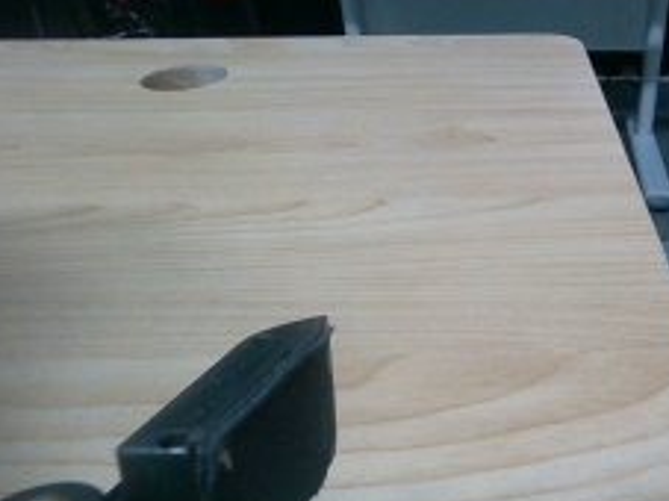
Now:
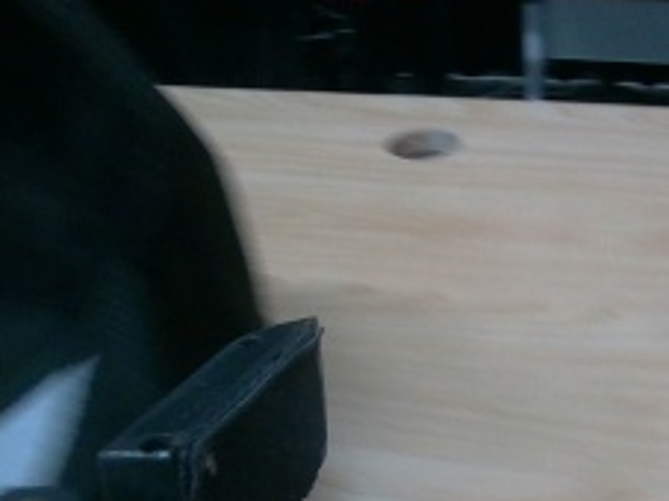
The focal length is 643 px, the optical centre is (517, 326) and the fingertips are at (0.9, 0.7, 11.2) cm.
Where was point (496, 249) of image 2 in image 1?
[257, 159]
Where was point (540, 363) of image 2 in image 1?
[297, 254]
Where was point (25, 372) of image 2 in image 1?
out of view
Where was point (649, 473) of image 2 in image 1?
[415, 338]
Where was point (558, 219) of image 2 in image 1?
[330, 129]
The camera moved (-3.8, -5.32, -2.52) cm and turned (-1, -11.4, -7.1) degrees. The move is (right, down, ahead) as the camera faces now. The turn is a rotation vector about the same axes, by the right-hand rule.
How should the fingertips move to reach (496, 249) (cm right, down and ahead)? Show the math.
In image 1: (257, 159)
Lens distortion: small
Without the rotation = (257, 159) rotated by (1, 11.4, 7.1) degrees = (417, 135)
Disparity in y = 135 − 249 = -114 px
Pixels from centre = 135 − 326 = -191 px
Depth = (focal length × move down − pixels from centre × move ahead) ÷ disparity = (643 × (-5.32) − (-191) × (-2.52)) ÷ (-114) = (-3420.76 − 481.32) ÷ (-114) = -3902.08 ÷ (-114) = 34.2 cm
Right of the camera = (x − centre x) × depth ÷ focal length = (496 − 517) × 34.2 ÷ 643 = -1.1 cm
Down from the camera = (y − centre y) × depth ÷ focal length = (249 − 326) × 34.2 ÷ 643 = -4.1 cm
From the fingertips = (right, down, depth) − fingertips = (-1.1, -4.1, 34.2) − (0.9, 0.7, 11.2) = (-2.0, -4.8, 23.0) cm
Between the fingers? no
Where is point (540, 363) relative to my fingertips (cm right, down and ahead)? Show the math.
In image 1: (297, 254)
Lens distortion: small
Without the rotation = (297, 254) rotated by (1, 11.4, 7.1) degrees = (442, 228)
Disparity in y = 228 − 363 = -135 px
Pixels from centre = 228 − 326 = -98 px
Depth = (focal length × move down − pixels from centre × move ahead) ÷ disparity = (643 × (-5.32) − (-98) × (-2.52)) ÷ (-135) = (-3420.76 − 246.96) ÷ (-135) = -3667.72 ÷ (-135) = 27.2 cm
Right of the camera = (x − centre x) × depth ÷ focal length = (540 − 517) × 27.2 ÷ 643 = 1.0 cm
Down from the camera = (y − centre y) × depth ÷ focal length = (363 − 326) × 27.2 ÷ 643 = 1.6 cm
From the fingertips = (right, down, depth) − fingertips = (1.0, 1.6, 27.2) − (0.9, 0.7, 11.2) = (0.1, 0.9, 16.0) cm
Between the fingers? no
